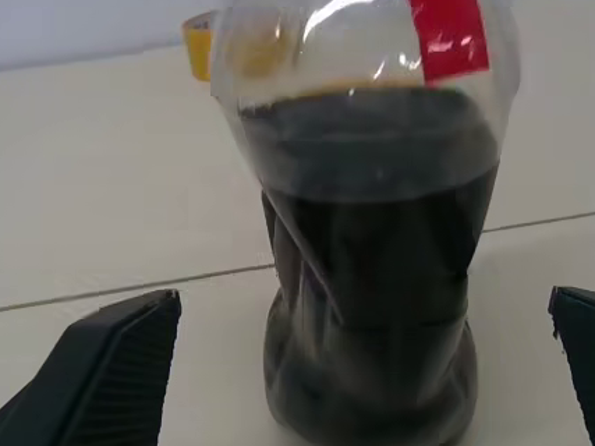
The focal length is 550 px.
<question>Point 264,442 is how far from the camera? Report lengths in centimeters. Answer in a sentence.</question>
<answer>The range from the camera to point 264,442 is 15 centimeters.</answer>
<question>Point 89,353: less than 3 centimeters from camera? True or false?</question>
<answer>false</answer>
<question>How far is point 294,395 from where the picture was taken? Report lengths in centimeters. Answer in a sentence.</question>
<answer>From where the picture was taken, point 294,395 is about 13 centimeters away.</answer>
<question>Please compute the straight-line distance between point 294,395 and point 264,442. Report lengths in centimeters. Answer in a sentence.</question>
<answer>Taking depth into account, point 294,395 and point 264,442 are 3 centimeters apart.</answer>
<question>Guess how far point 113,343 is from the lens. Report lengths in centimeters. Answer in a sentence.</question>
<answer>From the viewpoint of this photo, point 113,343 is 7 centimeters away.</answer>
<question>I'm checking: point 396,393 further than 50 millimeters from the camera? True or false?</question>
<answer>true</answer>
